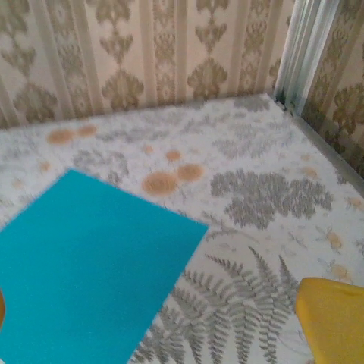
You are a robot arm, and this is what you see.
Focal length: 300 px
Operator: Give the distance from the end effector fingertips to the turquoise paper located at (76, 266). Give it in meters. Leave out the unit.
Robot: 0.207
